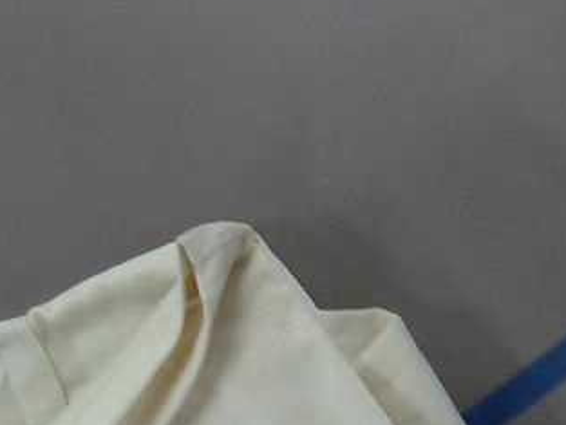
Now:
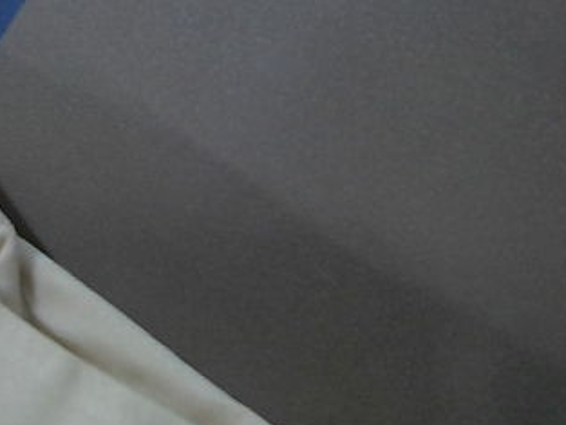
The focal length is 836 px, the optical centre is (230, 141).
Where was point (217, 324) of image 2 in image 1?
out of view
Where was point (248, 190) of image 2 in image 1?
out of view
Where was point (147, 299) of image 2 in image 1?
out of view
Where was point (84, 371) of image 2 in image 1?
out of view
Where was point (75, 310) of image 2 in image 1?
out of view
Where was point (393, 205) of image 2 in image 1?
out of view
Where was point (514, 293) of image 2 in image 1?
out of view
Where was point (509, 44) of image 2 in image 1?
out of view
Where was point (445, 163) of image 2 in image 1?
out of view
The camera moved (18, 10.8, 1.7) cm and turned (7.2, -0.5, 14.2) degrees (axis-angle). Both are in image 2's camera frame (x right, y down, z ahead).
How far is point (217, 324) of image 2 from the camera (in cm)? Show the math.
Same point in image 1: out of view, so can't triangulate
Depth ≈ 19.0 cm
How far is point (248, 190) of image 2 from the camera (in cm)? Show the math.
Same point in image 1: out of view, so can't triangulate
Depth ≈ 19.2 cm
